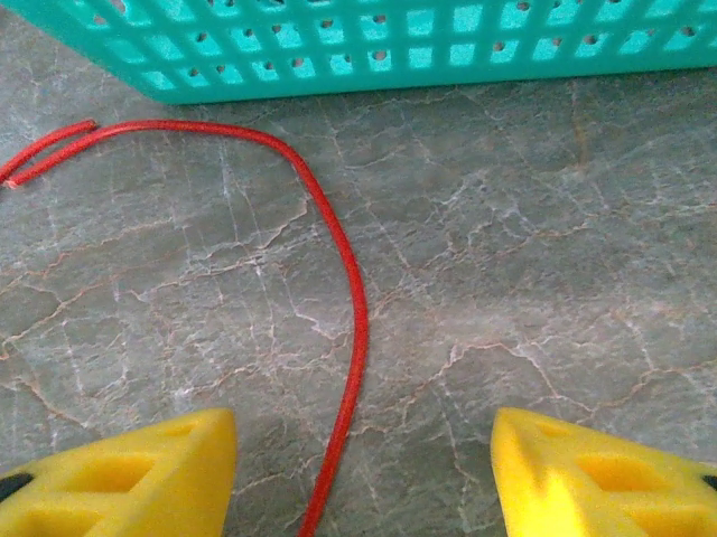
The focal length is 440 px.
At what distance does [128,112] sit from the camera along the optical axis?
14.8 cm

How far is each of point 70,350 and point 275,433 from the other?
0.064 m

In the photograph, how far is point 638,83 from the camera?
12.6 centimetres

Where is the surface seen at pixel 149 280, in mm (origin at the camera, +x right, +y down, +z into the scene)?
(-61, 4, 125)

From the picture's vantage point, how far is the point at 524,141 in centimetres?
12.4

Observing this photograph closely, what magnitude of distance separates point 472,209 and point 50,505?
0.344 ft

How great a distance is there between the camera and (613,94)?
126 millimetres

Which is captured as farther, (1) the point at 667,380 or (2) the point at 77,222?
(2) the point at 77,222

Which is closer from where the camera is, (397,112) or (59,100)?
(397,112)

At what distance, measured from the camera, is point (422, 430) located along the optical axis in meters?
0.101

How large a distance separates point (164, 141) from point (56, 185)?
3.8 centimetres

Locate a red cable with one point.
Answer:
(356, 324)

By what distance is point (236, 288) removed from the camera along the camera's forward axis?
0.120m

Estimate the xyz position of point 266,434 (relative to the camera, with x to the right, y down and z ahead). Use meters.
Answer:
(-0.023, 0.041, 0.106)

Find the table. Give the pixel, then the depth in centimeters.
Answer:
(504, 246), 11.4 centimeters

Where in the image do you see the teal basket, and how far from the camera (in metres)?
(336, 45), 0.107 metres

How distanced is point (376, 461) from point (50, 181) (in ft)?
0.443

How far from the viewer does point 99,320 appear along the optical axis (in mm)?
122

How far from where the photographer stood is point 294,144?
13.4 cm

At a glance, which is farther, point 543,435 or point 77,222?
point 77,222
